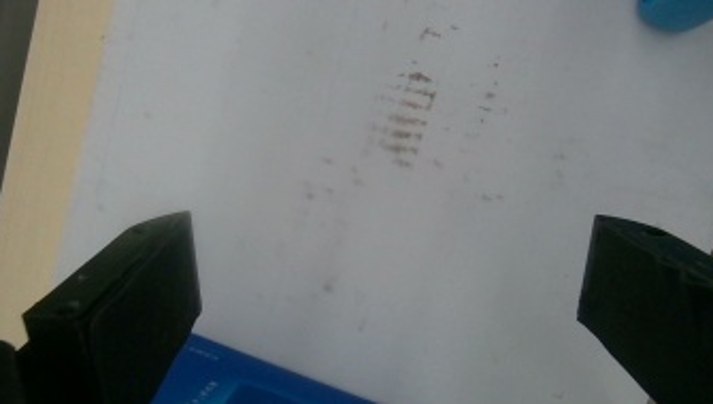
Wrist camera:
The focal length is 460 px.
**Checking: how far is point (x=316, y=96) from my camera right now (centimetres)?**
36.4 centimetres or so.

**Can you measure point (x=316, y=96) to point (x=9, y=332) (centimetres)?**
Around 37.2 centimetres.

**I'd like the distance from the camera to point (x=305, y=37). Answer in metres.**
I'd say 0.361 metres.

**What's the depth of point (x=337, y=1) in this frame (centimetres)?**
Point (x=337, y=1) sits about 35.5 centimetres away.

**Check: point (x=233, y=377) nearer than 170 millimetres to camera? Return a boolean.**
false

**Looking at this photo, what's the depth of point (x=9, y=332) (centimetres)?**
Roughly 43.0 centimetres.

